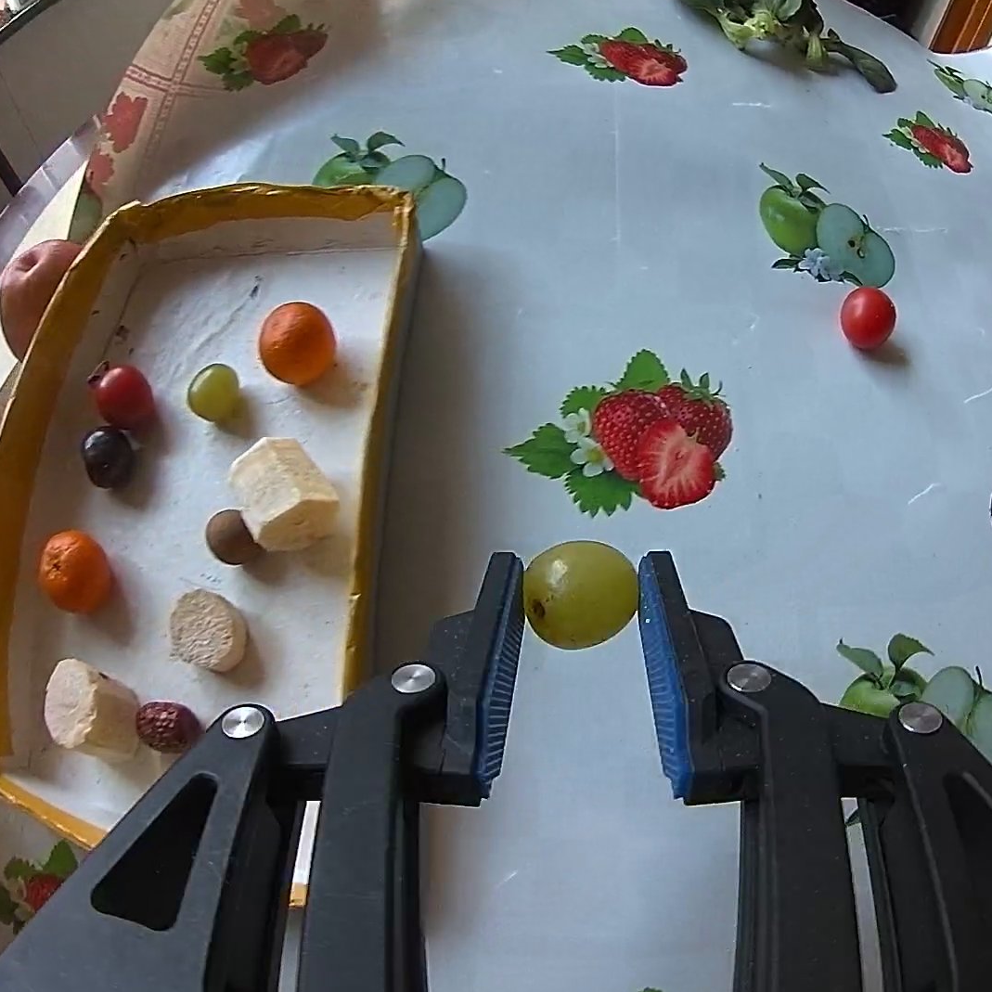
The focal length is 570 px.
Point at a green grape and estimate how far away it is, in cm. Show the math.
Position in the image: (578, 586)
Edge pixels: (580, 541), (580, 648)
Size in the image = 648 - 541 = 107 px
Physical size ~ 2.3 cm
Distance from the camera = focal length * physical size / size in the image = 570 * 2.3 / 107 = 12.3 cm
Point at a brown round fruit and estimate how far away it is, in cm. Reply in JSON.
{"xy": [227, 535], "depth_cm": 18.2}
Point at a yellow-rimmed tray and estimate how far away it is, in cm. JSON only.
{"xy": [171, 289], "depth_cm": 25.0}
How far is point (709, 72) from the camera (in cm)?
33.9
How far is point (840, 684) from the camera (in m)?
0.188
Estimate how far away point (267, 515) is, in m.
0.175
